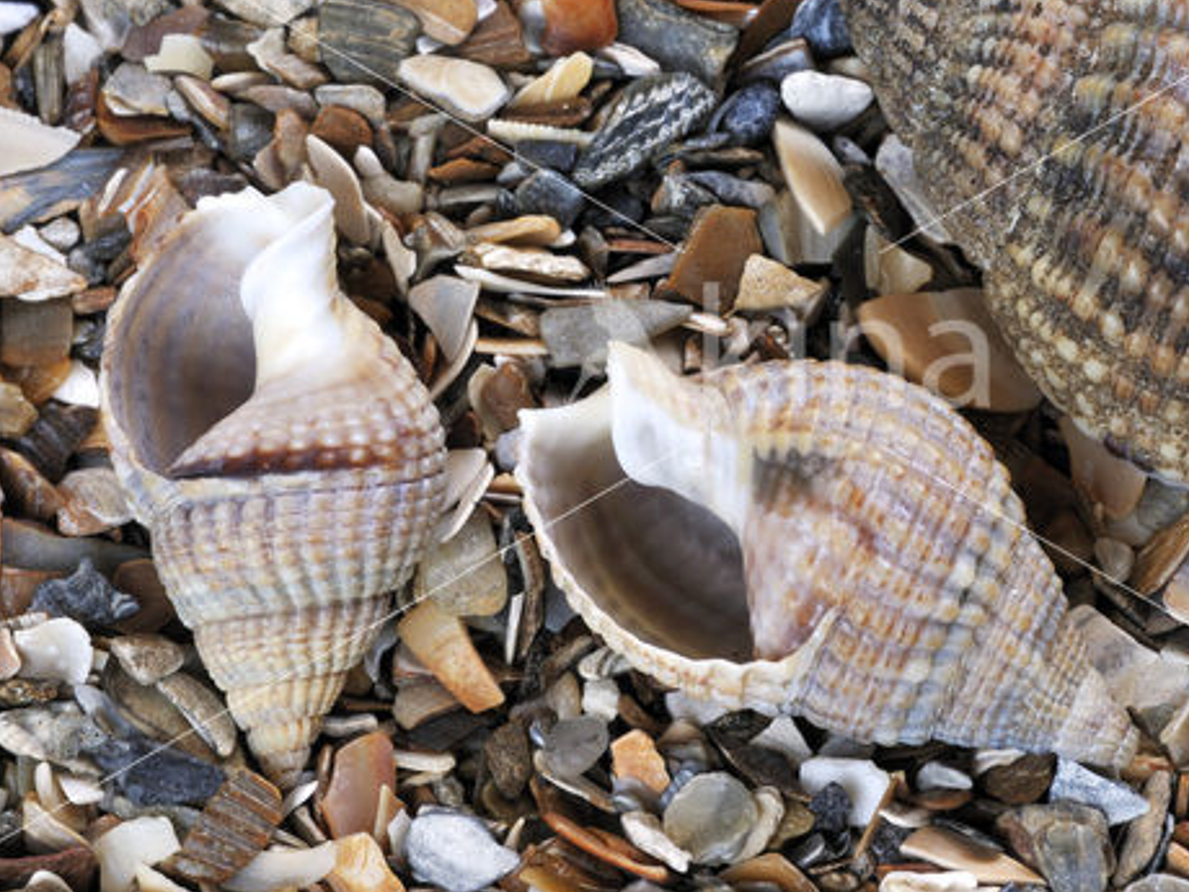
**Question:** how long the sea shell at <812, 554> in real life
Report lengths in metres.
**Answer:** roughly 0.024 metres

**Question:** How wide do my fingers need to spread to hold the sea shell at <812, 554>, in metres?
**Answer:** roughly 0.013 metres

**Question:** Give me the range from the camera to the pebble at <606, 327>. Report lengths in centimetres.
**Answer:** roughly 10.2 centimetres

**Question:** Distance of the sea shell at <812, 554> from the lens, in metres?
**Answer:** roughly 0.095 metres

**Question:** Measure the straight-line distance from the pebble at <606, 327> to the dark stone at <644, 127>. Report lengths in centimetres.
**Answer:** roughly 0.8 centimetres

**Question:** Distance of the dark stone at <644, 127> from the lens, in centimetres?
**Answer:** roughly 10.3 centimetres

